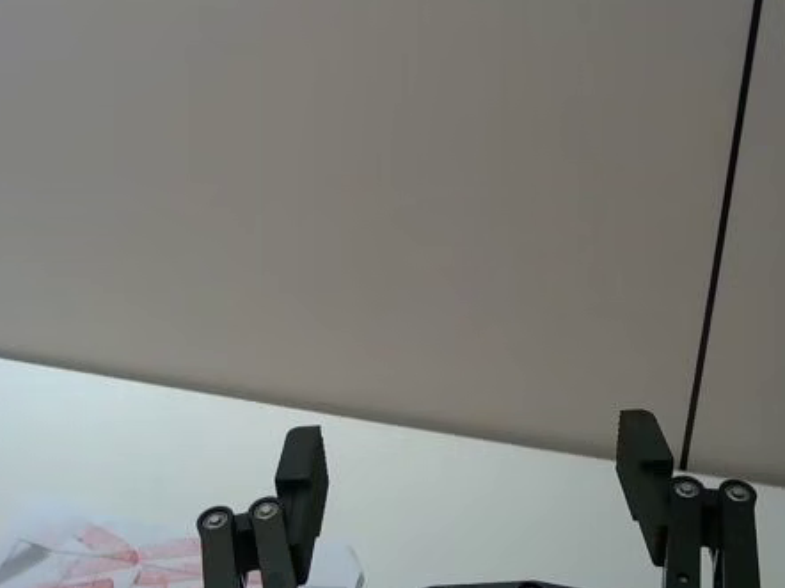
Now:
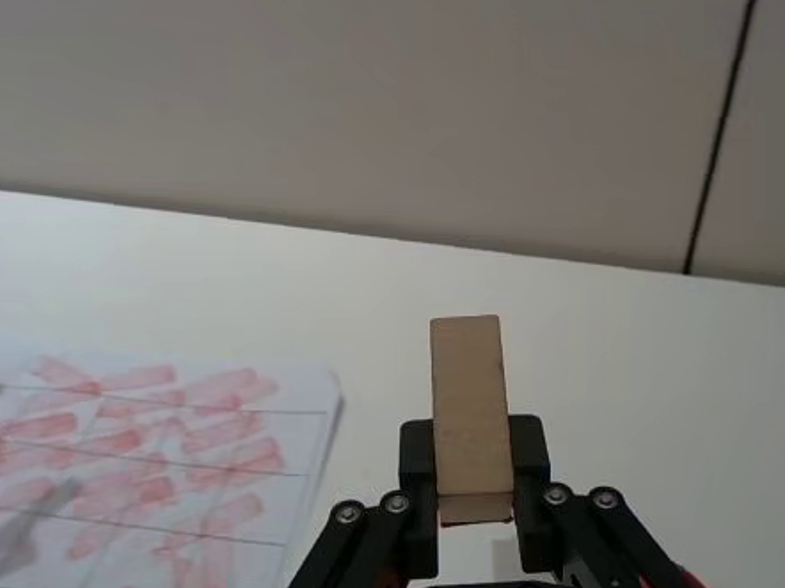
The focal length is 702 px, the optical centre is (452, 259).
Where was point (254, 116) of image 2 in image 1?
[302, 314]
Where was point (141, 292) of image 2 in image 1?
[183, 467]
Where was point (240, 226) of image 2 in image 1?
[277, 410]
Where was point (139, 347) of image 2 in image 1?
[178, 519]
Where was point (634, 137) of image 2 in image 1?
[630, 345]
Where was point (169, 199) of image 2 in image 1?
[215, 383]
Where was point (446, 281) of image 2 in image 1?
[463, 469]
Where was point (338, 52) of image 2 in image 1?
[379, 264]
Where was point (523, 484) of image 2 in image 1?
on the gripper
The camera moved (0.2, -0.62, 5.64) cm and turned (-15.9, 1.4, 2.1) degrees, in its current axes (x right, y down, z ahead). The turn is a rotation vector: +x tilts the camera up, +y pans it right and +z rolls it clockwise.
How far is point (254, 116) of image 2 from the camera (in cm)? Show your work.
In image 1: (302, 314)
Lens distortion: small
With the camera's turn undone = (302, 314) rotated by (15.9, -1.4, -2.1) degrees = (280, 123)
Shift in x = 280 - 254 = 26 px
Pixels from centre = 280 - 452 = -172 px
Depth = (focal length × move right - pixels from centre × move ahead) / shift = (702 × 0.2 - (-172) × 5.64) / 26 = (140.4 - (-970.08)) / 26 = 1110.48 / 26 = 42.7 cm
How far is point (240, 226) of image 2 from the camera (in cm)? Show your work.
In image 1: (277, 410)
Lens distortion: small
With the camera's turn undone = (277, 410) rotated by (15.9, -1.4, -2.1) degrees = (265, 220)
Shift in x = 265 - 240 = 25 px
Pixels from centre = 265 - 452 = -187 px
Depth = (focal length × move right - pixels from centre × move ahead) / shift = (702 × 0.2 - (-187) × 5.64) / 25 = (140.4 - (-1054.68)) / 25 = 1195.08 / 25 = 47.8 cm
